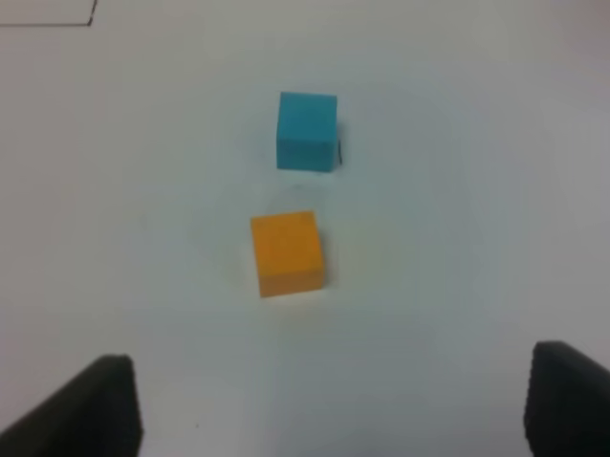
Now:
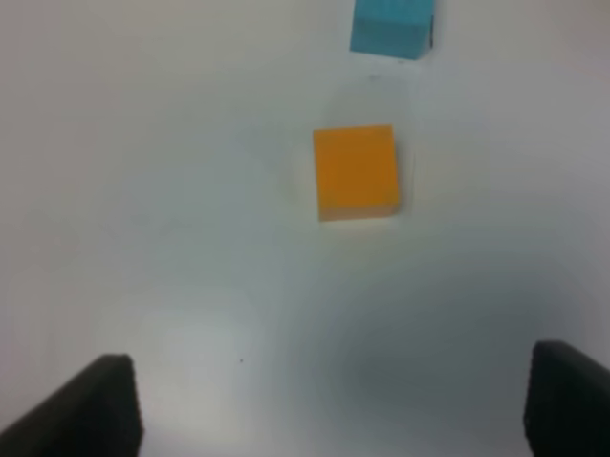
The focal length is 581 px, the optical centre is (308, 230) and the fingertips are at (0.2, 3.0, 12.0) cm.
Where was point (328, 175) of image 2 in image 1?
[264, 250]
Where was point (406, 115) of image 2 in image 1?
[326, 212]
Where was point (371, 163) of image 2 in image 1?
[299, 239]
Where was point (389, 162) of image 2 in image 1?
[313, 237]
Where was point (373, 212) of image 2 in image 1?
[305, 282]
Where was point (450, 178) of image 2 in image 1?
[367, 256]
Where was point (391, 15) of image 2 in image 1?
[305, 135]
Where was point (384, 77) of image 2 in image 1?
[305, 186]
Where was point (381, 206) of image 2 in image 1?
[311, 273]
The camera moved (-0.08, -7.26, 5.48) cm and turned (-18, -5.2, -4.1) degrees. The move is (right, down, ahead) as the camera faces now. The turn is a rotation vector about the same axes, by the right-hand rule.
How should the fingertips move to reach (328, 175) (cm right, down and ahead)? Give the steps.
In image 1: (264, 250)
Lens distortion: small
Corrected for the turn = (264, 250) rotated by (18, 5.2, 4.1) degrees = (322, 62)
Disparity in y = 62 - 175 = -113 px
Pixels from centre = 62 - 230 = -168 px
Depth = (focal length × move down - pixels from centre × move ahead) / disparity = (581 × (-7.26) - (-168) × 5.48) / (-113) = (-4218.06 - (-920.64)) / (-113) = -3297.42 / (-113) = 29.2 cm
Right of the camera = (x - centre x) × depth / focal length = (328 - 308) × 29.2 / 581 = 1.0 cm
Down from the camera = (y - centre y) × depth / focal length = (175 - 230) × 29.2 / 581 = -2.8 cm
Offset = (right, down, depth) - fingertips = (1.0, -2.8, 29.2) - (0.2, 3.0, 12.0) = (0.8, -5.8, 17.2) cm
Between the fingers? no
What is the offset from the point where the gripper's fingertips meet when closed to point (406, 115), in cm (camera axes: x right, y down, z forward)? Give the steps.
In image 1: (326, 212)
Lens distortion: small
Corrected for the turn = (326, 212) rotated by (18, 5.2, 4.1) degrees = (390, 24)
Disparity in y = 24 - 115 = -91 px
Pixels from centre = 24 - 230 = -206 px
Depth = (focal length × move down - pixels from centre × move ahead) / disparity = (581 × (-7.26) - (-206) × 5.48) / (-91) = (-4218.06 - (-1128.88)) / (-91) = -3089.18 / (-91) = 33.9 cm
Right of the camera = (x - centre x) × depth / focal length = (406 - 308) × 33.9 / 581 = 5.7 cm
Down from the camera = (y - centre y) × depth / focal length = (115 - 230) × 33.9 / 581 = -6.7 cm
Offset = (right, down, depth) - fingertips = (5.7, -6.7, 33.9) - (0.2, 3.0, 12.0) = (5.5, -9.7, 21.9) cm
Between the fingers? no
